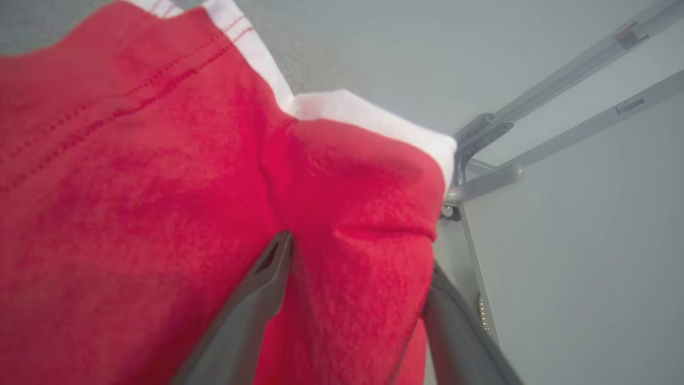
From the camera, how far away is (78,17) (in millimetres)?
126
